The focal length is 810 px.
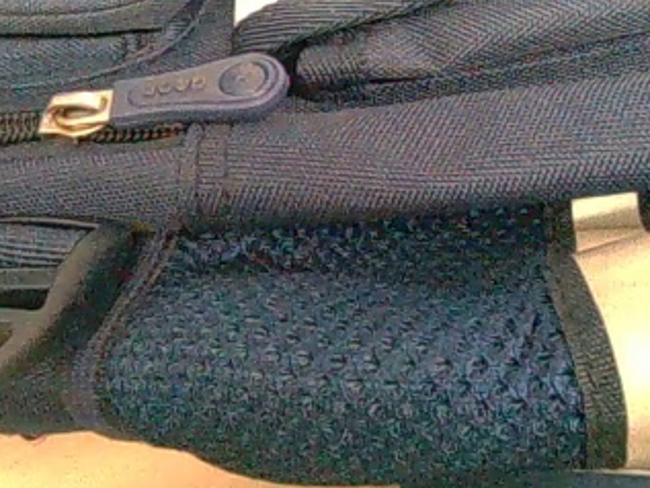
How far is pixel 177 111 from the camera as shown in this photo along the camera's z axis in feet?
0.437

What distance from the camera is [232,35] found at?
0.149 m

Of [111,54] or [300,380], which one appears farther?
[111,54]

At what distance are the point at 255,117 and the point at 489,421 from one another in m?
0.062

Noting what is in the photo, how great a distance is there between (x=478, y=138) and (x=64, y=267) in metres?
0.067

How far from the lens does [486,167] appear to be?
0.123 metres

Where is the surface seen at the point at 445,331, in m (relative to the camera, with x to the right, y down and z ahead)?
(0.016, 0.012, 0.112)

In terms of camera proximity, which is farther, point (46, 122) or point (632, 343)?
point (46, 122)

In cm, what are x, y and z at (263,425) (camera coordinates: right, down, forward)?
(-0.8, 2.4, 11.3)

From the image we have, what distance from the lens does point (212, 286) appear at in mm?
126

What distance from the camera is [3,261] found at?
12.9 cm

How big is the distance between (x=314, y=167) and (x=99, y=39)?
2.04 inches

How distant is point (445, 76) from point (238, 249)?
0.151ft

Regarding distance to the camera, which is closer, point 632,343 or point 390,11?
point 632,343

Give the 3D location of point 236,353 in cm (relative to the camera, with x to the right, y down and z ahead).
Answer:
(-1.2, 1.5, 11.4)

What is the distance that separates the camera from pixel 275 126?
134 mm

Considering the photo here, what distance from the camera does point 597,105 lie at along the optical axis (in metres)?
0.125

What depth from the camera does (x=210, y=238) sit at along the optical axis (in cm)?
13.3

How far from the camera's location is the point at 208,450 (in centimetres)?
11.7

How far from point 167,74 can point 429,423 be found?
0.240ft

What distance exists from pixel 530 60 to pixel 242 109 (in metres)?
0.050
